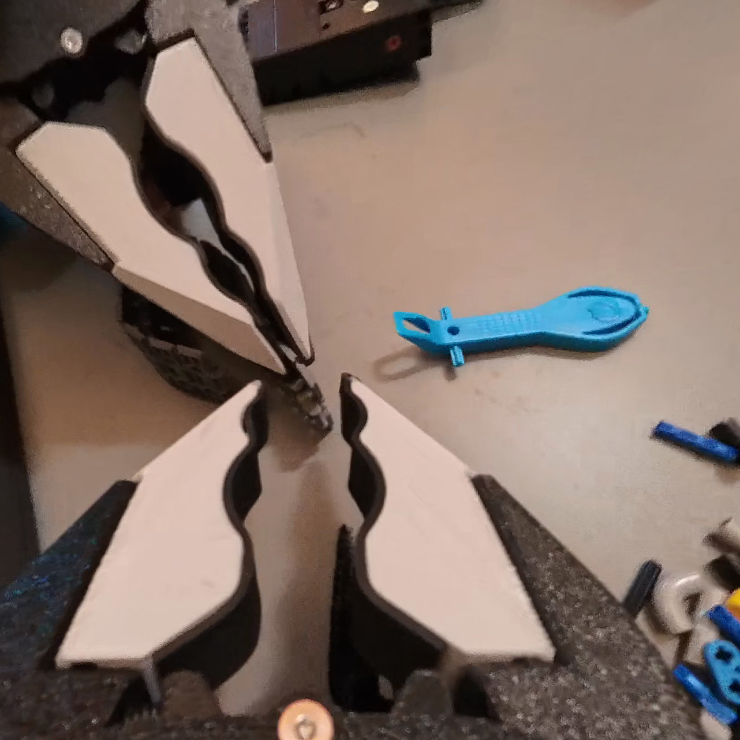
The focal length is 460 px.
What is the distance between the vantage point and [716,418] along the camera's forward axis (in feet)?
0.605

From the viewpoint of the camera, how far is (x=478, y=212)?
24.3 centimetres

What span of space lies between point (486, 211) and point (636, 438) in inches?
4.88

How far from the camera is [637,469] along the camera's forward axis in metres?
0.174

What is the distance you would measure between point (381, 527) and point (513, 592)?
0.023 m

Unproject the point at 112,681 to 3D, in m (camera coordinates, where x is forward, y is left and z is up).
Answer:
(0.051, 0.033, -0.040)

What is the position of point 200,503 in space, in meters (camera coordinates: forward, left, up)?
(0.082, 0.033, -0.026)

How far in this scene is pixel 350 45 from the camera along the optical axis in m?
0.276

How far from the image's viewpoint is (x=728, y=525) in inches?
6.17

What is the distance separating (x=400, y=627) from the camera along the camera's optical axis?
0.063 m

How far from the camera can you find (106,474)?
174 millimetres

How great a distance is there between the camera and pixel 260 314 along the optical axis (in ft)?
0.532

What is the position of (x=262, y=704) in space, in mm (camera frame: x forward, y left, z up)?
(133, 35, -108)

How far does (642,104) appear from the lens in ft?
0.902

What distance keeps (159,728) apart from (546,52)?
0.353m
